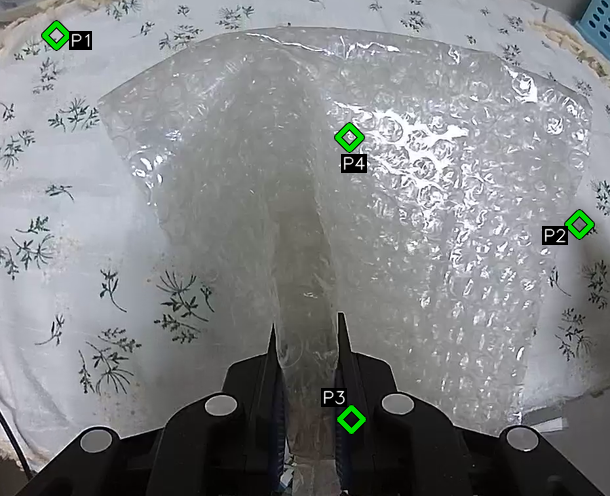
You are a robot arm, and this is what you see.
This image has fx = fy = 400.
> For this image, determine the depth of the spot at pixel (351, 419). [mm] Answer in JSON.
{"result_mm": 76}
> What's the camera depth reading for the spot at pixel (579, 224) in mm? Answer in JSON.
{"result_mm": 292}
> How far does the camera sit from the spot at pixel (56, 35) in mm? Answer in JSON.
{"result_mm": 302}
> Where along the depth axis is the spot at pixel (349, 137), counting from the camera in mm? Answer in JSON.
{"result_mm": 147}
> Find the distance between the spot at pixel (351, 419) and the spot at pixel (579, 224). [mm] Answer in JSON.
{"result_mm": 320}
